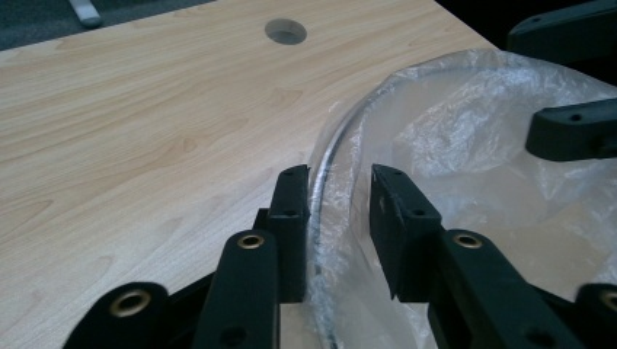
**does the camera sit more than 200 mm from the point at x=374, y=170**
No

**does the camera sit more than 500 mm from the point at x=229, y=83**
No

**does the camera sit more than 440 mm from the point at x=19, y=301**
No

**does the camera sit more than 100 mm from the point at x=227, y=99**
Yes

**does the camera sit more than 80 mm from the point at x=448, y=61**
Yes

